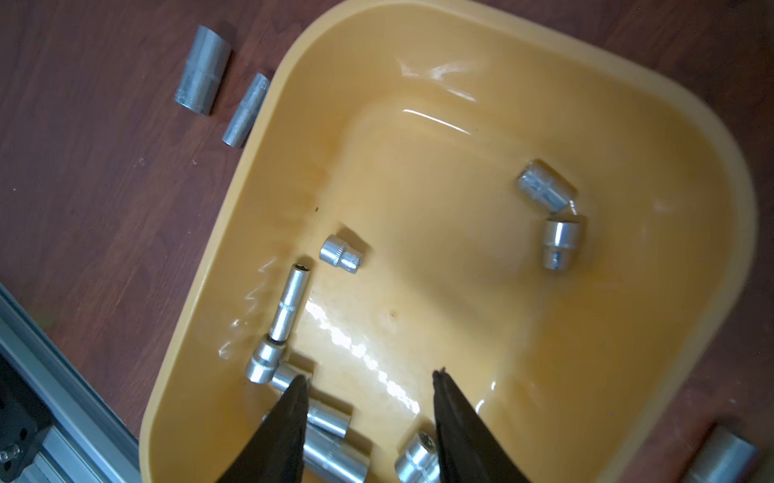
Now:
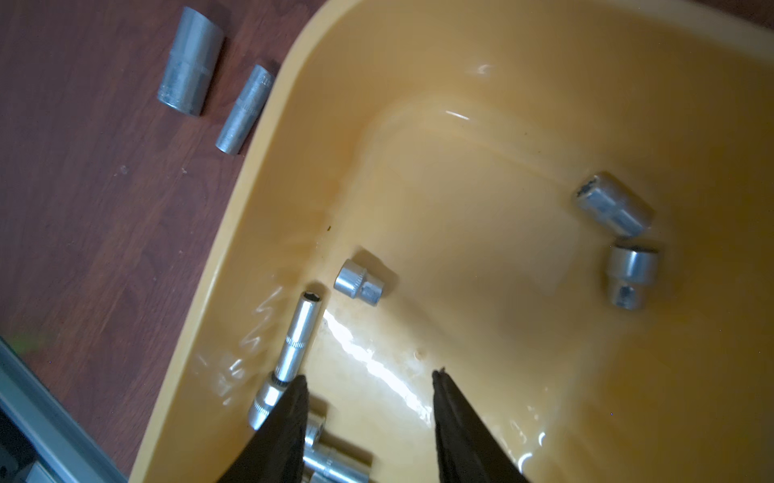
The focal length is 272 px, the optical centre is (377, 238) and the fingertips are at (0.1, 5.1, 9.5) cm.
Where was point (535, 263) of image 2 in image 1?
[485, 235]
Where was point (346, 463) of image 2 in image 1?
[329, 412]
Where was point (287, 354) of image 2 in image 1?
[280, 316]
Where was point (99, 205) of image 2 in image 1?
[119, 193]
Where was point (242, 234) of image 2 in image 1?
[239, 214]
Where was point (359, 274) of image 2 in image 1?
[340, 246]
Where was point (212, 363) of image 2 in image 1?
[213, 325]
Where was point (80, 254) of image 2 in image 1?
[100, 236]
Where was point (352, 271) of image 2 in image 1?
[335, 244]
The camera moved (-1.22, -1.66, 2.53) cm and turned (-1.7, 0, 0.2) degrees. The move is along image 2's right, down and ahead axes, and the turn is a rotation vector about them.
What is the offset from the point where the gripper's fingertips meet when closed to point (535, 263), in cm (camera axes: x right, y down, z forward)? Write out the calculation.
In image 1: (485, 235)
Lens distortion: small
Corrected for the turn = (485, 235) rotated by (1.7, 0, -0.2) degrees = (485, 227)
Disparity in x = 485 - 535 = -50 px
Pixels from centre = 485 - 377 = 108 px
Depth = (focal length * move right - pixels from centre * move ahead) / disparity = (272 * (-1.22) - 108 * 2.53) / (-50) = (-331.84 - 273.24) / (-50) = -605.08 / (-50) = 12.1 cm
Right of the camera = (x - centre x) * depth / focal length = (535 - 377) * 12.1 / 272 = 7.0 cm
Down from the camera = (y - centre y) * depth / focal length = (263 - 238) * 12.1 / 272 = 1.1 cm
Offset = (right, down, depth) - fingertips = (7.0, 1.1, 12.1) - (0.1, 5.1, 9.5) = (6.9, -4.0, 2.6) cm
Between the fingers? no
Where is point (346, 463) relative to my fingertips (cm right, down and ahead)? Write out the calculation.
In image 1: (329, 412)
Lens distortion: small
Corrected for the turn = (329, 412) rotated by (1.7, 0, -0.2) degrees = (330, 401)
Disparity in y = 401 - 463 = -62 px
Pixels from centre = 401 - 238 = 163 px
Depth = (focal length * move down - pixels from centre * move ahead) / disparity = (272 * (-1.66) - 163 * 2.53) / (-62) = (-451.52 - 412.39) / (-62) = -863.91 / (-62) = 13.9 cm
Right of the camera: about -1.6 cm
Down from the camera: about 10.8 cm
Offset = (right, down, depth) - fingertips = (-1.6, 10.8, 13.9) - (0.1, 5.1, 9.5) = (-1.7, 5.7, 4.4) cm
Between the fingers? no
